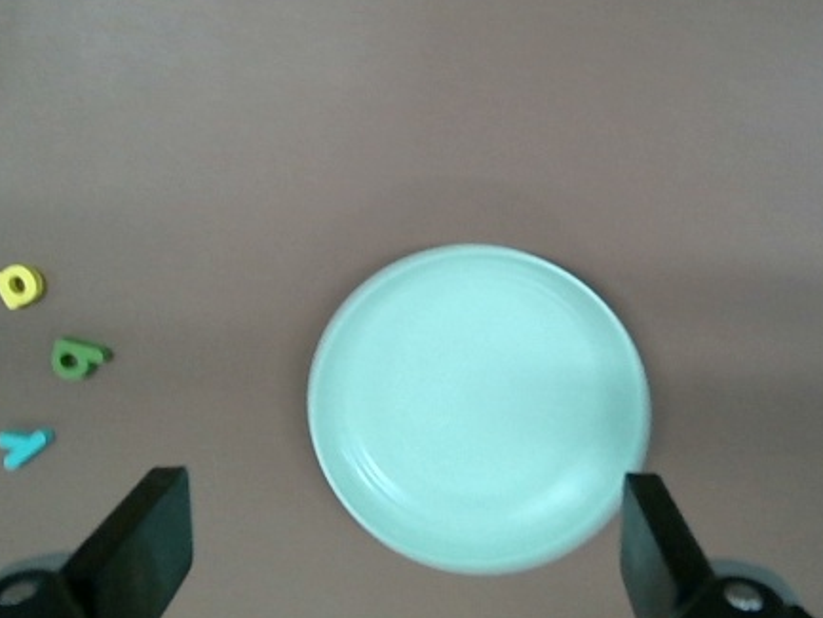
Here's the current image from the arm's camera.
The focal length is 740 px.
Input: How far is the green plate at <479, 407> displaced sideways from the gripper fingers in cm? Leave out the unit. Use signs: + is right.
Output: +2.5
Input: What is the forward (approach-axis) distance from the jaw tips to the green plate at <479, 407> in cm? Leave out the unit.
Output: 28.1
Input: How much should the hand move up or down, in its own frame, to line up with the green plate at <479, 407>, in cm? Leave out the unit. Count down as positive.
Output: +8.8
